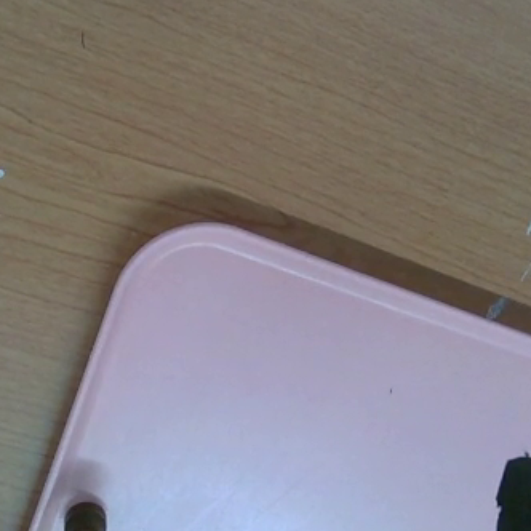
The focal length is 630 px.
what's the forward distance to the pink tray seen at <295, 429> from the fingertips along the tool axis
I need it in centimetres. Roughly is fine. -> 13 centimetres
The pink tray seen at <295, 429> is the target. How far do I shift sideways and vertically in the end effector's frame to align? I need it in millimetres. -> right 35 millimetres, down 95 millimetres
